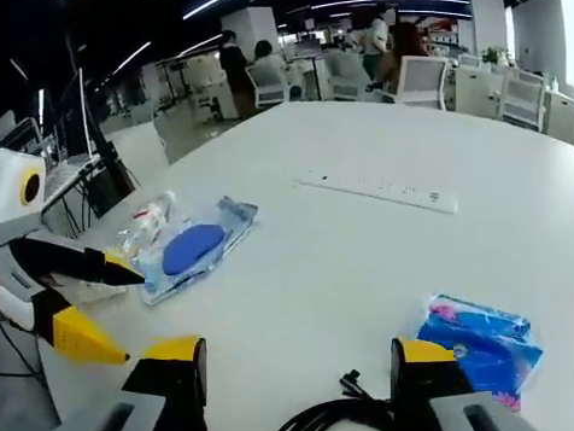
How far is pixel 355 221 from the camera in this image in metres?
0.35

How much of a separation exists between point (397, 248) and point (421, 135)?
0.41 meters

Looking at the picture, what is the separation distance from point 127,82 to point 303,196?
5279 mm

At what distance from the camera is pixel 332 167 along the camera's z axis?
48.6 cm

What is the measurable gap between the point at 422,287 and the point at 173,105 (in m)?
5.41

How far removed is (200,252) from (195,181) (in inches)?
10.72

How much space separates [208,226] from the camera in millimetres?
389

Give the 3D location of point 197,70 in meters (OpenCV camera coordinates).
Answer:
(-1.753, -2.833, 4.162)

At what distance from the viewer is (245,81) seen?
3.17 meters

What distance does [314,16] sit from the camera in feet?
8.27

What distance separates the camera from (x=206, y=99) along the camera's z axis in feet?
13.70

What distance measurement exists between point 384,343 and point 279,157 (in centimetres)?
46.4

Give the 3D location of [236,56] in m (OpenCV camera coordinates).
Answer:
(-0.674, -2.130, 2.873)

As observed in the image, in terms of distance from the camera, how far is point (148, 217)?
1.283ft

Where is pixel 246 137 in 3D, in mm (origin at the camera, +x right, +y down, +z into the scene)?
(-125, -243, 757)

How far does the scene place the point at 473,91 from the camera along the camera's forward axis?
6.363 ft

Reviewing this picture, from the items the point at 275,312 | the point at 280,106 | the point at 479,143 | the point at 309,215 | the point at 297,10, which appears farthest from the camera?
the point at 297,10

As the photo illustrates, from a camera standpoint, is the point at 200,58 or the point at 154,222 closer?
the point at 154,222

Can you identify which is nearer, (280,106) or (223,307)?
(223,307)

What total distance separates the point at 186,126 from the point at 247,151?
440.5 centimetres

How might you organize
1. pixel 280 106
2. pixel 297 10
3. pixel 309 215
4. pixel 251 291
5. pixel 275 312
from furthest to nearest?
pixel 297 10
pixel 280 106
pixel 309 215
pixel 251 291
pixel 275 312

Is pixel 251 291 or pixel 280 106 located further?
pixel 280 106

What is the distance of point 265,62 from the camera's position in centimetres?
248.6
